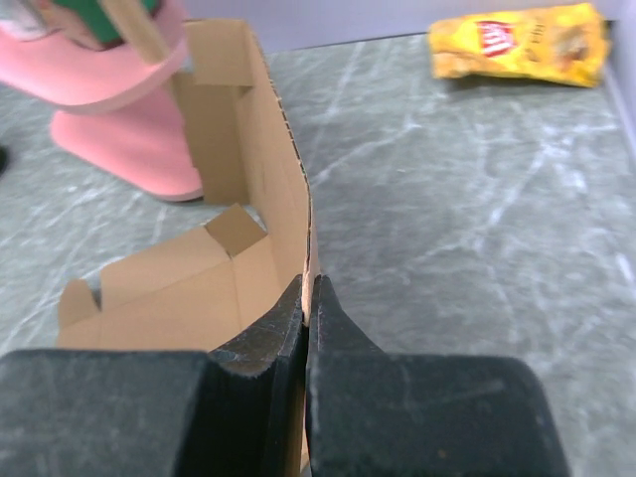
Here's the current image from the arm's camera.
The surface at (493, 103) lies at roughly 53.0 centimetres from the camera.
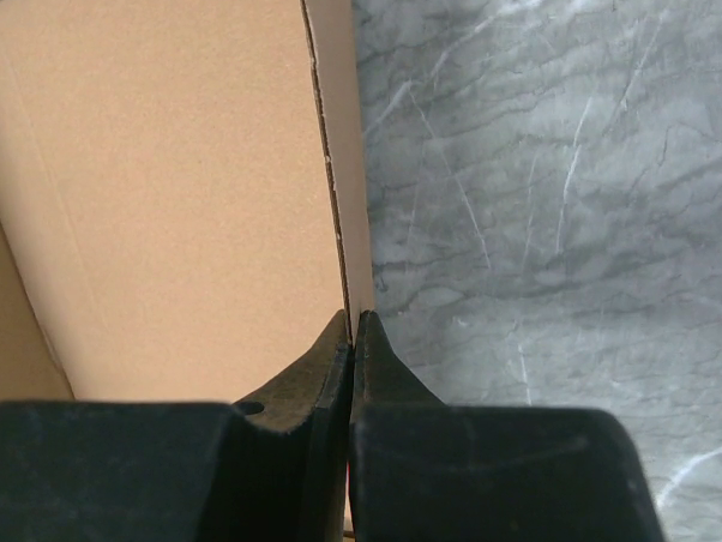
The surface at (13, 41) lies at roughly 18.7 centimetres from the camera.
